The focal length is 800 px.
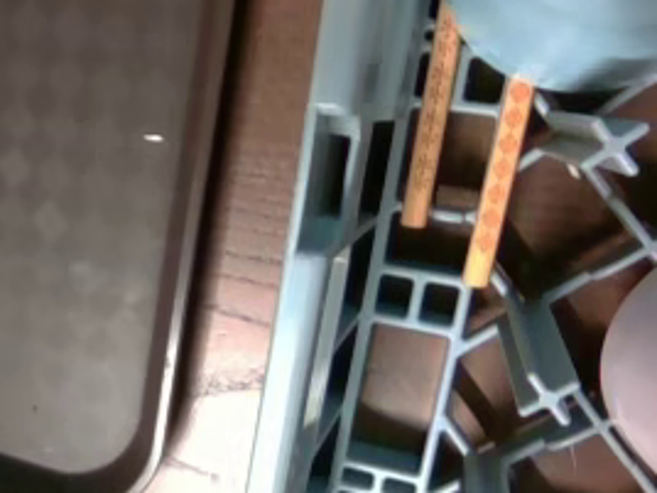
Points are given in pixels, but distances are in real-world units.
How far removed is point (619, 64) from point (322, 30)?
67 millimetres

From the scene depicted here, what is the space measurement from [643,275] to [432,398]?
0.236ft

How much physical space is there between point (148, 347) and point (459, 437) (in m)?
0.112

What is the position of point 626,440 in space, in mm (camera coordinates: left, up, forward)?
(-80, -54, 240)

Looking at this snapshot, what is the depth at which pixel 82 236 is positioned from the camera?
0.941 ft

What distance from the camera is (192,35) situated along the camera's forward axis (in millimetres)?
270

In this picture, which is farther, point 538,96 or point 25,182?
point 25,182

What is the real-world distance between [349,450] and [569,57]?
14.7 centimetres

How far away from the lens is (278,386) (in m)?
0.182

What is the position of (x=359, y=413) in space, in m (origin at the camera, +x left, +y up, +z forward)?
(-0.010, -0.058, 0.282)

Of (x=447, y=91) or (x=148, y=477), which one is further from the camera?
(x=148, y=477)

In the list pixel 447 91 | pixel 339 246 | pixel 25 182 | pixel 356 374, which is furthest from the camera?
pixel 25 182

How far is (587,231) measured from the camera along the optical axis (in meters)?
0.265

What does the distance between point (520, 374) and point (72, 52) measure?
18.4cm

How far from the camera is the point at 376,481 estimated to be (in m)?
0.271

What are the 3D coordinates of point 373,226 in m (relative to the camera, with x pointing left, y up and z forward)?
(-0.013, 0.006, 0.257)

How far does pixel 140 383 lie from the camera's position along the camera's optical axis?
0.292 m

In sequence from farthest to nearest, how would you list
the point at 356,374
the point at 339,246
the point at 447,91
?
the point at 356,374 → the point at 447,91 → the point at 339,246

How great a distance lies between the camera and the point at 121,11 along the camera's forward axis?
27.2cm

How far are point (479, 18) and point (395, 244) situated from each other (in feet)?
0.280

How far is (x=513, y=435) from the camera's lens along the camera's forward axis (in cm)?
27.6

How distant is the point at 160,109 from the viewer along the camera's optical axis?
0.275 metres

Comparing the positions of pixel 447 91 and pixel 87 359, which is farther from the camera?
pixel 87 359
